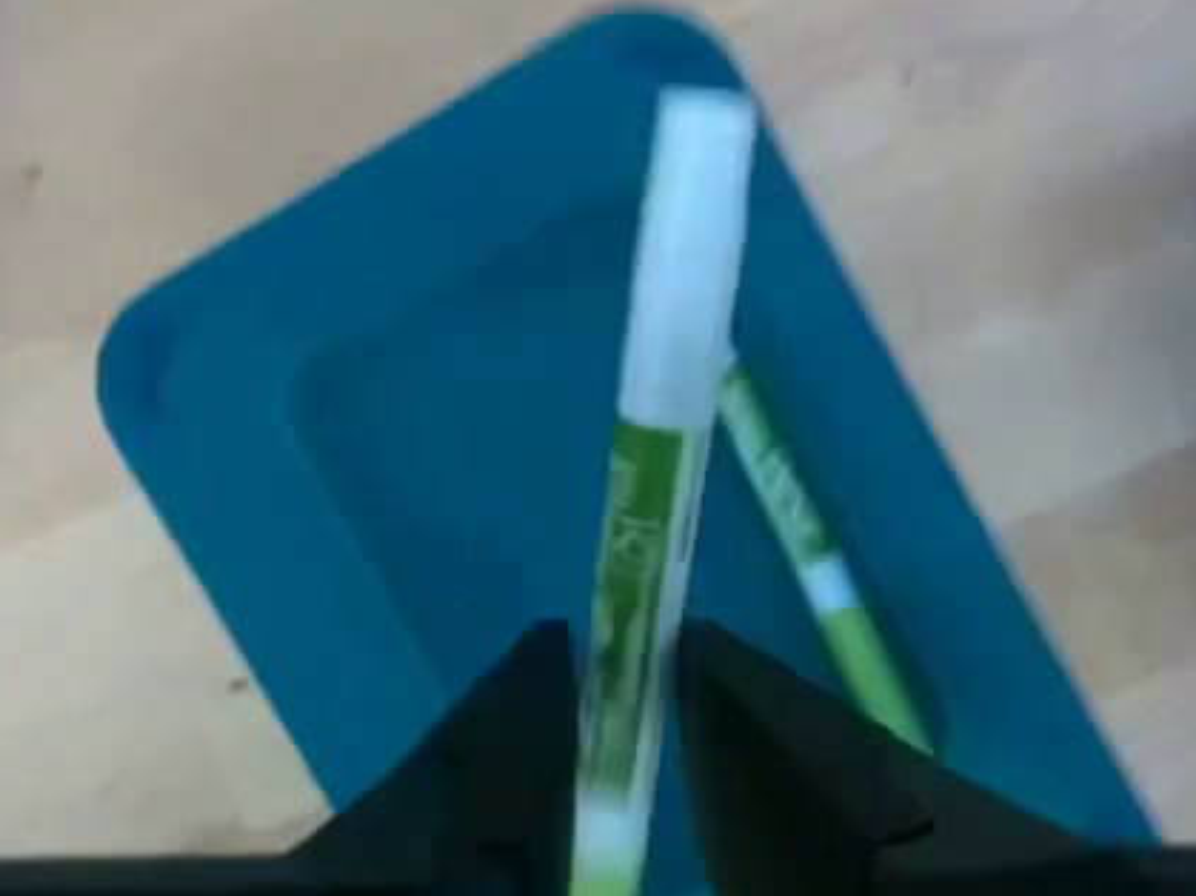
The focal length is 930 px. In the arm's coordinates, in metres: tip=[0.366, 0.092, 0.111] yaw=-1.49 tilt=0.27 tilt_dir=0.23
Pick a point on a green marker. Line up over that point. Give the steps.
Green marker: pixel (652, 457)
Going straight down, the gripper lands at: (615, 653)
Gap right in the picture ≈ 0.003 m
Gap up in the picture ≈ 0.024 m
Picture right, in the arm's axes = (cos(yaw), sin(yaw)) = (cos(-1.49), sin(-1.49)) = (0.081, -0.997)
Picture up, in the arm's axes = (-sin(yaw), cos(yaw)) = (0.997, 0.081)
Move = gap right × picture right + gap up × picture up = 0.003 × (0.081, -0.997) + 0.024 × (0.997, 0.081) = (0.024, -0.001) m
New position = tip + move = (0.366, 0.092) + (0.024, -0.001) = (0.390, 0.091) m
Distance to move = √(0.024² + (-0.001)²) = 0.024 m
Lined up already (within 0.02 m)? 0.024 ≥ 0.02, so no
